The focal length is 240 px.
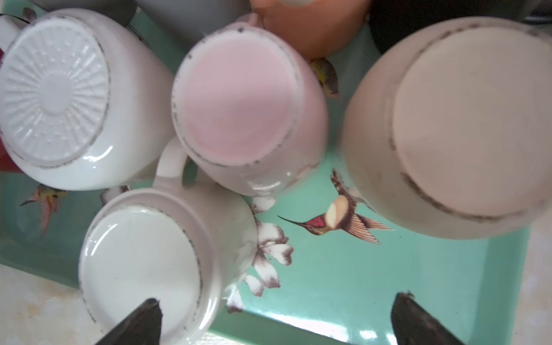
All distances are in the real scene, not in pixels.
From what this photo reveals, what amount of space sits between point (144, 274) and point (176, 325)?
2.8 cm

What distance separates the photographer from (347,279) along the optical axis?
0.18 m

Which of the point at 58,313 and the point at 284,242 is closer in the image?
the point at 284,242

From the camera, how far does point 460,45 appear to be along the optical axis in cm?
8.9

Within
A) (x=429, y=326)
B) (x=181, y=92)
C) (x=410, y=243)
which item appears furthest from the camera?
(x=410, y=243)

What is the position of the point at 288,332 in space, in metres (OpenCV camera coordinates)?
(0.010, 0.118, 0.187)

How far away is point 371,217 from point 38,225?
1.018 ft

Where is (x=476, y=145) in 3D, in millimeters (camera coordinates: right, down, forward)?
(73, -9, 87)

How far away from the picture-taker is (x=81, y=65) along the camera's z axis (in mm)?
125

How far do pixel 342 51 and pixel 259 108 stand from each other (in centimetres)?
13.3

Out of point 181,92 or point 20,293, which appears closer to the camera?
point 181,92

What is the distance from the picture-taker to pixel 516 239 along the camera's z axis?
16.0cm

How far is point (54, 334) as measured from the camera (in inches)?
8.99

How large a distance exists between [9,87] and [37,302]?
210mm

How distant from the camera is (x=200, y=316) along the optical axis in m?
0.12

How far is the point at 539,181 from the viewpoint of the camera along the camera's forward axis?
8.3 centimetres

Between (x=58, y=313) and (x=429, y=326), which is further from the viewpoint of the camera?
(x=58, y=313)

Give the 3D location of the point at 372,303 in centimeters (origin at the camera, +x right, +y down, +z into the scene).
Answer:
(7.4, 9.3, 18.1)

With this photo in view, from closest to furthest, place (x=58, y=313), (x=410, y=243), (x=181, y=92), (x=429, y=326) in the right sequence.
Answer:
(x=429, y=326), (x=181, y=92), (x=410, y=243), (x=58, y=313)

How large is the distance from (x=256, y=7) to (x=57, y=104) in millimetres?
123

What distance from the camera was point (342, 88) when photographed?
190mm

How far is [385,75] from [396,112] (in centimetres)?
1.7

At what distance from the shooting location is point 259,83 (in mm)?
93
